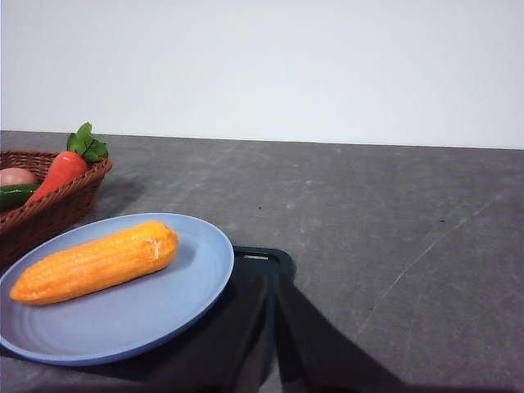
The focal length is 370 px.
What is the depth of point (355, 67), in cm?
66.6
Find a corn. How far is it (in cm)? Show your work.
Position in the image: (139, 250)
Edge pixels: (86, 243), (101, 288)
Size in pixels = √((101 − 86)² + (288 − 243)²) = 47 px
Physical size ≈ 4.3 cm
Distance = focal length × physical size / size in pixels = 370 × 4.3 / 47 = 33.9 cm
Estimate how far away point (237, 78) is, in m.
0.708
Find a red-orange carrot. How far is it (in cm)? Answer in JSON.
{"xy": [68, 165], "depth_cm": 44.0}
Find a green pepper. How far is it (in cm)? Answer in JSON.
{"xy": [15, 194], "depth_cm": 45.7}
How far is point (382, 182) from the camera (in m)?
0.554
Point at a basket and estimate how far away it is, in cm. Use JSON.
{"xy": [28, 225], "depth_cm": 37.4}
